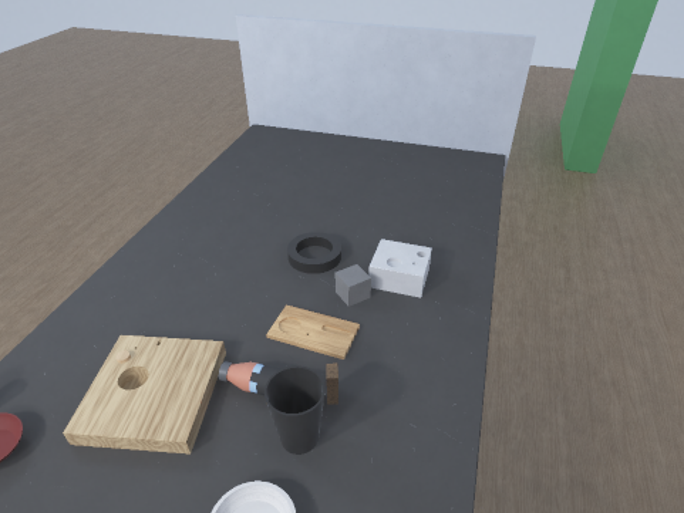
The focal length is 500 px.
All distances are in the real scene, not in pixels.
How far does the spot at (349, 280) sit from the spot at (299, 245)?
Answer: 18.7 cm
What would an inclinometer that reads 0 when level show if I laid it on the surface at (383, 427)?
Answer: 0 deg
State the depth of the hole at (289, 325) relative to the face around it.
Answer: 0.5 cm
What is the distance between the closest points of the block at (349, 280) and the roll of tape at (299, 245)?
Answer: 6.2 cm
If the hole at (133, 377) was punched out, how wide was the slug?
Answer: 4.6 cm
